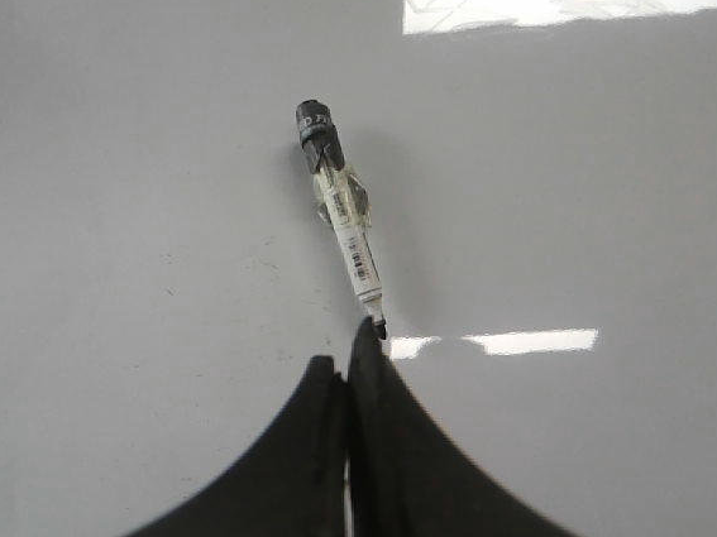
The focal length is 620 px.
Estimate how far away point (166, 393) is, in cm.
33.8
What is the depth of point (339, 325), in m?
0.346
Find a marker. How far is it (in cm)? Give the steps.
Location: (342, 196)
Opposite edges: (315, 101), (377, 331)
Size in the image = √((377 - 315)² + (331 - 101)²) = 238 px
True size ≈ 13.0 cm
Depth = focal length · true size / size in the image = 620 · 13.0 / 238 = 33.9 cm
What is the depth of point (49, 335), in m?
0.343
